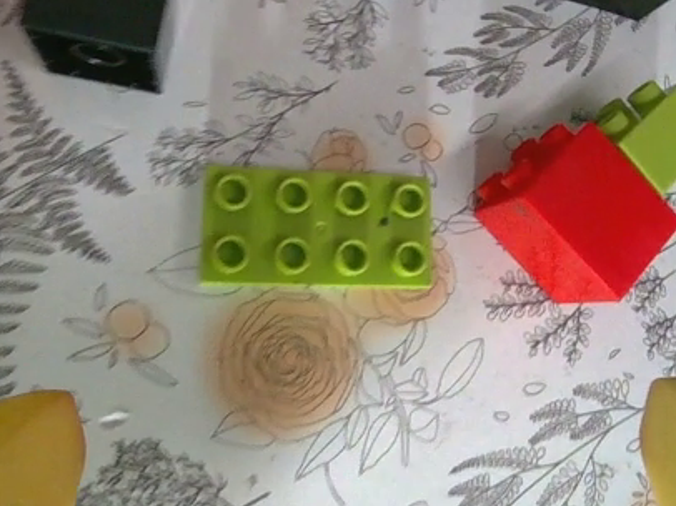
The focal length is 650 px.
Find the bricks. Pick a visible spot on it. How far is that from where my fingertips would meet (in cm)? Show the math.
Where the fingertips would meet: at (361, 418), depth ≈ 9.4 cm
Bricks: at (318, 227), depth ≈ 17.5 cm
Forward = object depth - fingertip depth = 17.5 - 9.4 = 8.1 cm
Right of the fingertips ≈ -1.0 cm
Down from the fingertips ≈ -2.2 cm
Total distance = sqrt(forward^2 + right^2 + down^2) = sqrt(8.1^2 + (-1.0)^2 + (-2.2)^2) = 8.5 cm
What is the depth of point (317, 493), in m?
0.171
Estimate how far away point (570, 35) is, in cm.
21.8
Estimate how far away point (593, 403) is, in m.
0.193
